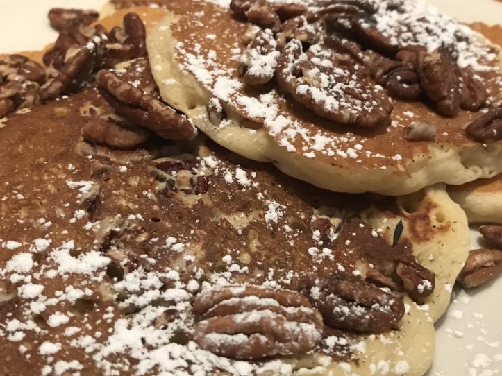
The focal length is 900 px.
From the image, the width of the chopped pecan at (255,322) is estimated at 1.8 centimeters.
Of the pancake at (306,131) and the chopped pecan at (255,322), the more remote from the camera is the pancake.
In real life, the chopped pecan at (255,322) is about 3.0 centimeters long.
